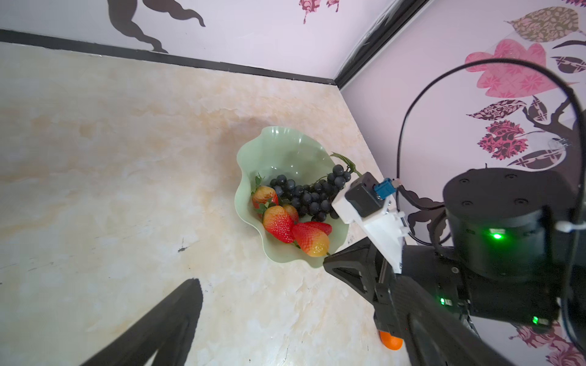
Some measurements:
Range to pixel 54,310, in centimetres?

It's roughly 19.2cm from the lens.

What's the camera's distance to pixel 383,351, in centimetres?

Pixel 383,351 sits about 38.7cm away.

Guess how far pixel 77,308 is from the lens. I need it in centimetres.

Looks like 19.9cm.

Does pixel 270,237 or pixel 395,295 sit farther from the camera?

My answer is pixel 270,237.

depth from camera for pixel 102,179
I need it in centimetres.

About 24.7cm.

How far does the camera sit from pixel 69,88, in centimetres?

Estimated at 26.3cm.

